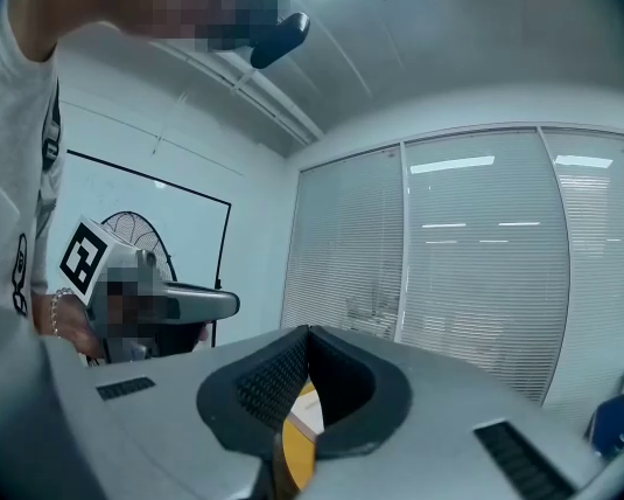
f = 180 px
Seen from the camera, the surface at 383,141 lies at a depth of 138 centimetres.
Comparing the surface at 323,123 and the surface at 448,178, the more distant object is the surface at 323,123.
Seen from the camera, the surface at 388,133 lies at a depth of 137 centimetres.
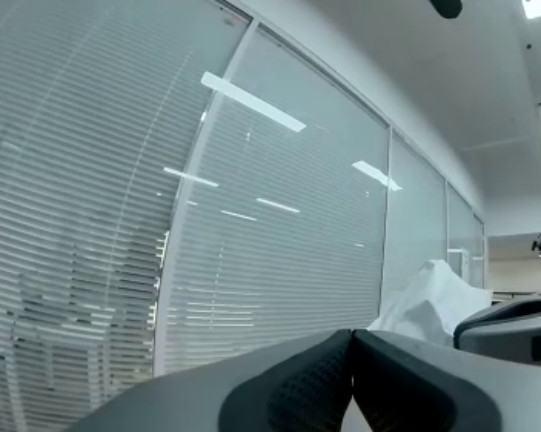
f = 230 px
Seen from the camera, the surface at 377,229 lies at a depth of 139 centimetres.
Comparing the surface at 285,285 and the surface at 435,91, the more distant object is the surface at 435,91.
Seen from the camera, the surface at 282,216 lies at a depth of 107 centimetres.
